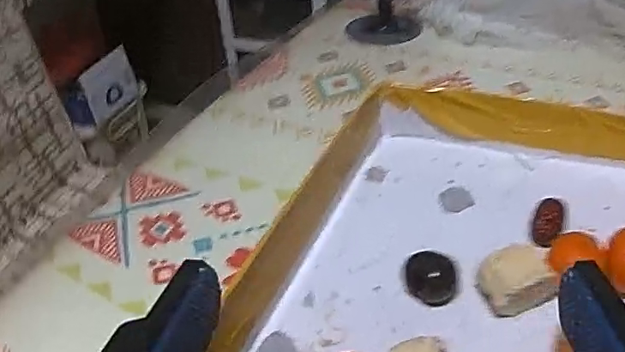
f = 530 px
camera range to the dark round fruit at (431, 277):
25 cm
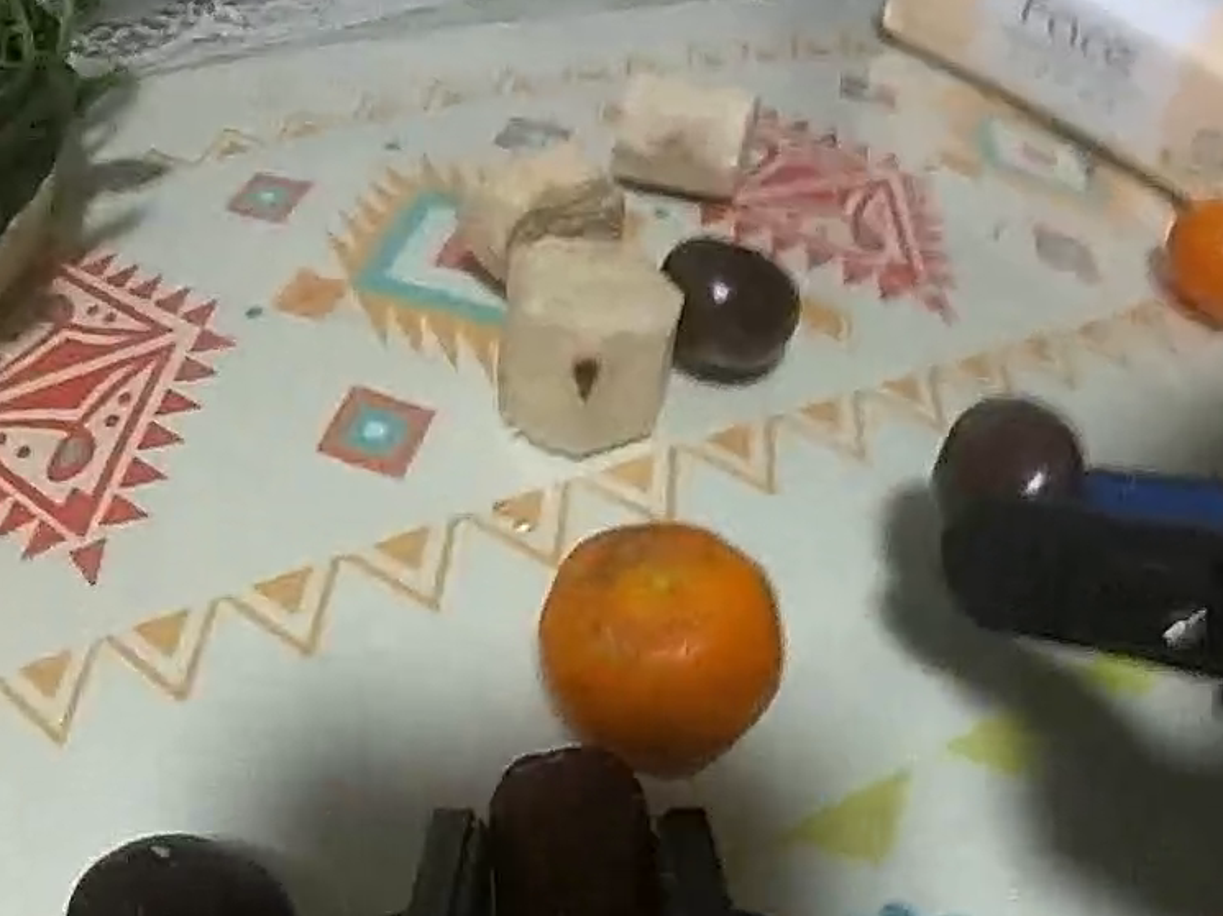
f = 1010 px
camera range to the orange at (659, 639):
12 cm
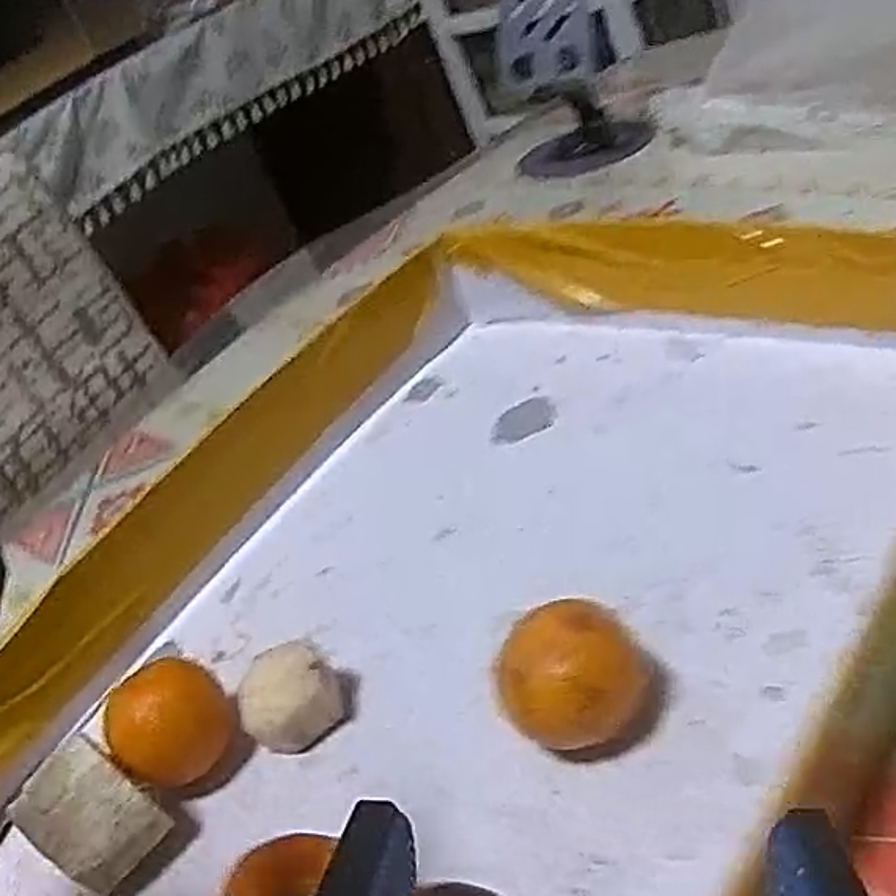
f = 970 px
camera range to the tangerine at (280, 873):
18 cm
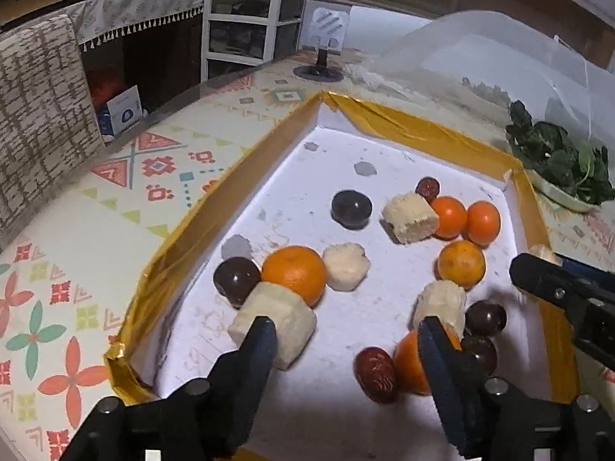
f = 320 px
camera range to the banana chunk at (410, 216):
22 cm
